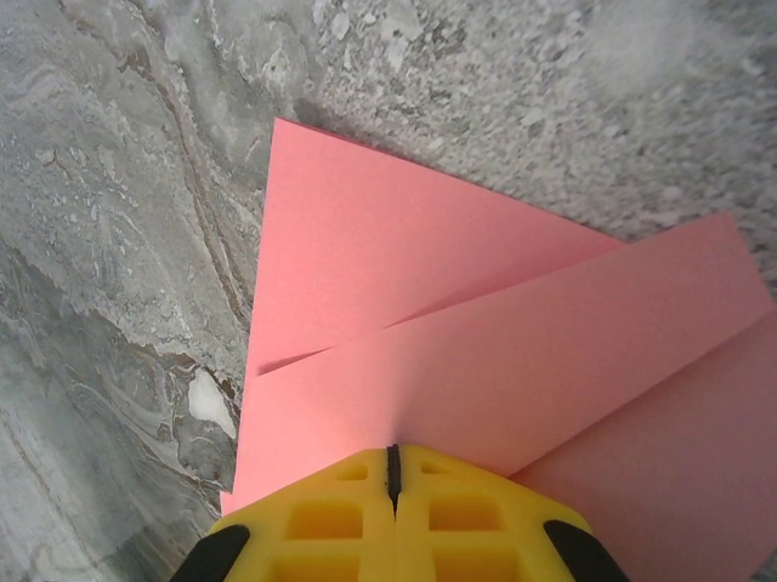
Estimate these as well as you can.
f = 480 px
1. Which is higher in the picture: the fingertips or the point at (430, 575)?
the fingertips
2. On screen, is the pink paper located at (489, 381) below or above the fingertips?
above
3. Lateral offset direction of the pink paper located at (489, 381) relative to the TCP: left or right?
right
